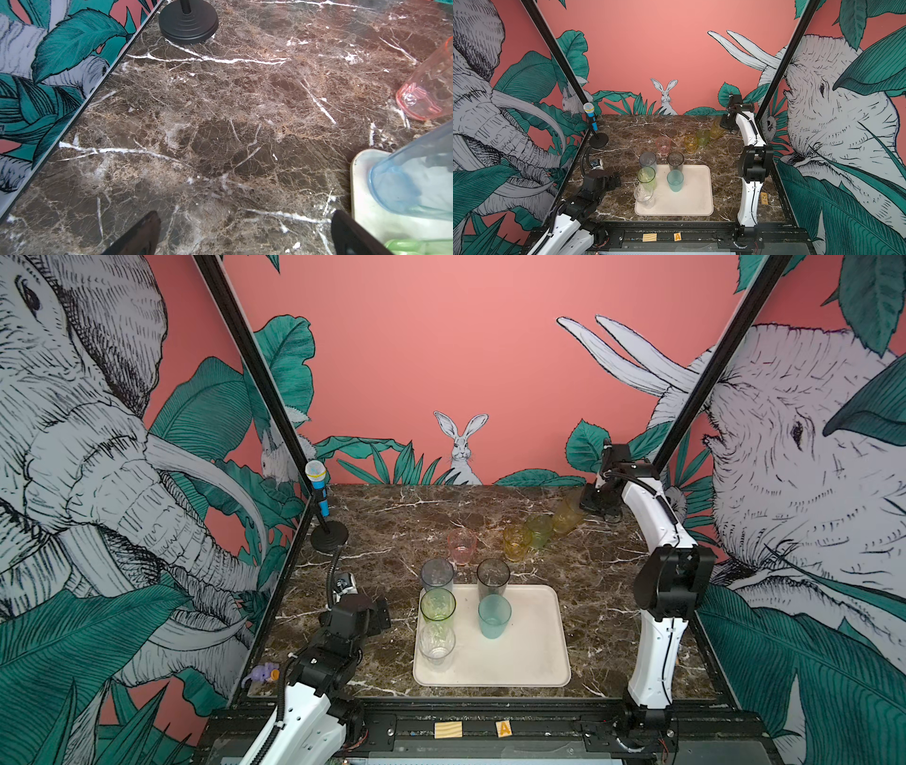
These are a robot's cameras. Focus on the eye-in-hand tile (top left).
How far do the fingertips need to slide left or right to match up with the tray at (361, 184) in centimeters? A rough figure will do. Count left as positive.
-15
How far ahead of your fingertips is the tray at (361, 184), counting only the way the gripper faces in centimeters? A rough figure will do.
10
